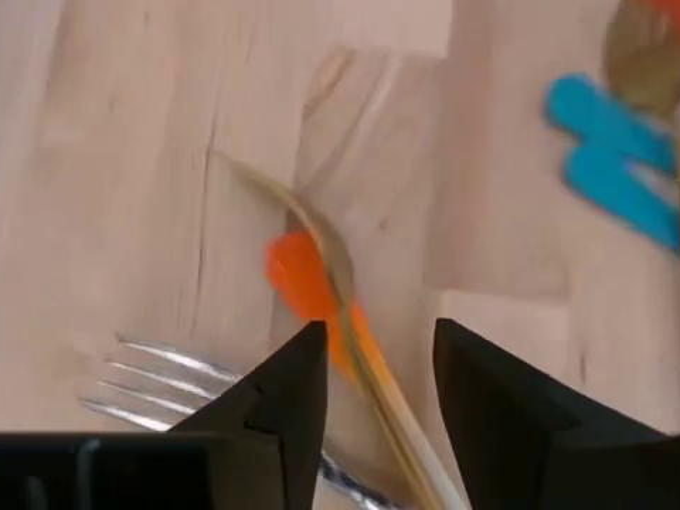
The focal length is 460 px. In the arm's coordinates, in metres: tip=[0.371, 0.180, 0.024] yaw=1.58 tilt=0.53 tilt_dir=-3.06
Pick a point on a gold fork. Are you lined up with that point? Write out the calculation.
Gold fork: pixel (337, 265)
Going straight down, the gripper lands at: (381, 336)
Offset right in the picture ≈ -0.014 m
Offset up in the picture ≈ 0.022 m
Picture right, in the arm's axes = (cos(yaw), sin(yaw)) = (cos(1.58), sin(1.58)) = (-0.009, 1.000)
Picture up, in the arm's axes = (-sin(yaw), cos(yaw)) = (-1.000, -0.009)
Move = offset right · picture right + offset up · picture up = -0.014 · (-0.009, 1.000) + 0.022 · (-1.000, -0.009) = (-0.022, -0.014) m
New position = tip + move = (0.371, 0.180) + (-0.022, -0.014) = (0.349, 0.166) m
Distance to move = √((-0.022)² + (-0.014)²) = 0.026 m
Lined up (within 0.02 m)? 0.026 ≥ 0.02, so no
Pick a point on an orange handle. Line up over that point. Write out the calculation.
Orange handle: pixel (303, 276)
Going straight down, the gripper lands at: (381, 336)
Offset right in the picture ≈ -0.024 m
Offset up in the picture ≈ 0.018 m
Picture right, in the arm's axes = (cos(yaw), sin(yaw)) = (cos(1.58), sin(1.58)) = (-0.009, 1.000)
Picture up, in the arm's axes = (-sin(yaw), cos(yaw)) = (-1.000, -0.009)
Move = offset right · picture right + offset up · picture up = -0.024 · (-0.009, 1.000) + 0.018 · (-1.000, -0.009) = (-0.018, -0.024) m
New position = tip + move = (0.371, 0.180) + (-0.018, -0.024) = (0.353, 0.156) m
Distance to move = √((-0.018)² + (-0.024)²) = 0.030 m
Lined up before the move (within 0.02 m)? 0.030 ≥ 0.02, so no
